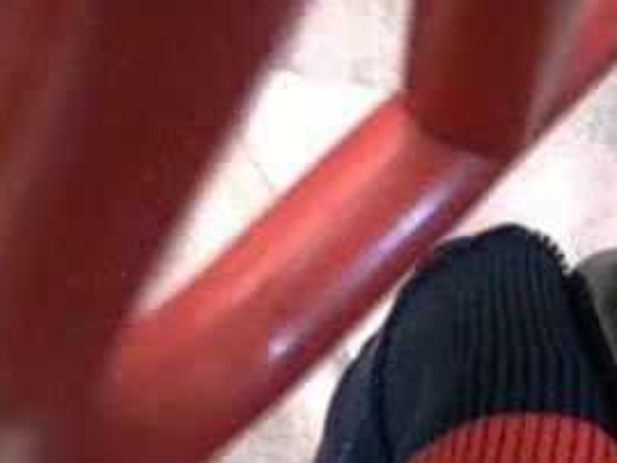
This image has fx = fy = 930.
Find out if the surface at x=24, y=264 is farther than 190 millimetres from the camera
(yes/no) no
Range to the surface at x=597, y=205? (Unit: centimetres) 81.4 centimetres
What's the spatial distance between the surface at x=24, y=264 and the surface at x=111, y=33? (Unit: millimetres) 26 millimetres
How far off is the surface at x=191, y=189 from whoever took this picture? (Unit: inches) 3.8 inches
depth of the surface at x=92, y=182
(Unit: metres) 0.081 metres
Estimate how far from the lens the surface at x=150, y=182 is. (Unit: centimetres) 8.6 centimetres
